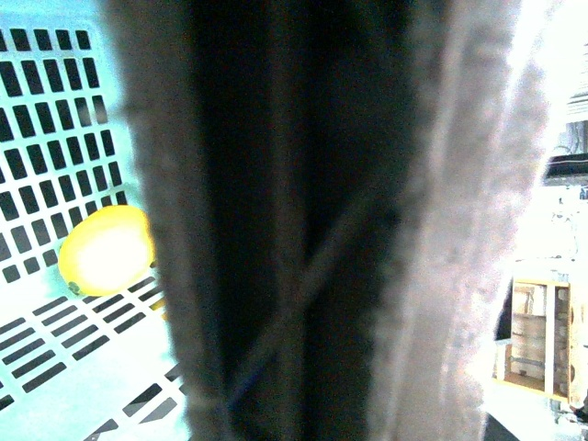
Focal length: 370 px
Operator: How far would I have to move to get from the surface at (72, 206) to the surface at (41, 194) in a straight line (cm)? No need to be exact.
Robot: approx. 2 cm
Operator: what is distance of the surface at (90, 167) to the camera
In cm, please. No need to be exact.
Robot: approx. 30 cm
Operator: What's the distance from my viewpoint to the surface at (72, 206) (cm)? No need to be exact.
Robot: approx. 30 cm
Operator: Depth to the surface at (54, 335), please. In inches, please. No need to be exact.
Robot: approx. 11 in
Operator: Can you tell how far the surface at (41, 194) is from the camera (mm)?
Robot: approx. 280 mm
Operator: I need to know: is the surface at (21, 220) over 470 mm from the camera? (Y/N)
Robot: N
